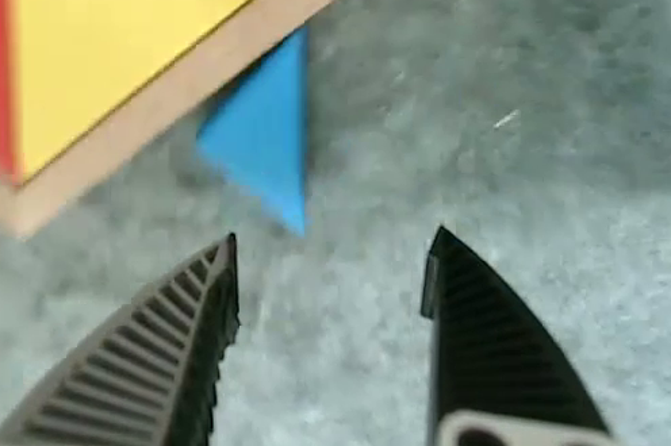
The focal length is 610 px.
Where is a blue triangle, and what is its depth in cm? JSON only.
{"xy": [265, 127], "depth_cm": 13.4}
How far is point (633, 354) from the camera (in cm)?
18.1
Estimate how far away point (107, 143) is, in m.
0.137
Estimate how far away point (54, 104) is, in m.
0.134
